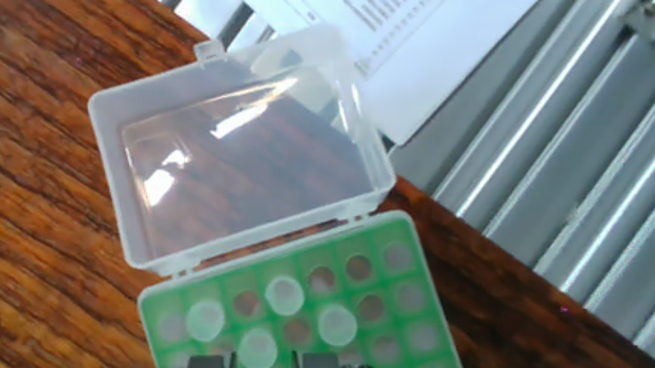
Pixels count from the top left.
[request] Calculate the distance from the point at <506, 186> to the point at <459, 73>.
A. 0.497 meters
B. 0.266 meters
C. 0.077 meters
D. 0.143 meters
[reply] C. 0.077 meters
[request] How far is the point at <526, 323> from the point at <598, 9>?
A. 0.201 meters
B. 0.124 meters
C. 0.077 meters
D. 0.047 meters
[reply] A. 0.201 meters
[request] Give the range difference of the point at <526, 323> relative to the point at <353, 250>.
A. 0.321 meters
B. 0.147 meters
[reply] B. 0.147 meters
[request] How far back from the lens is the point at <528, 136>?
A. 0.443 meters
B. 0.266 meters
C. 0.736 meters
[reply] A. 0.443 meters
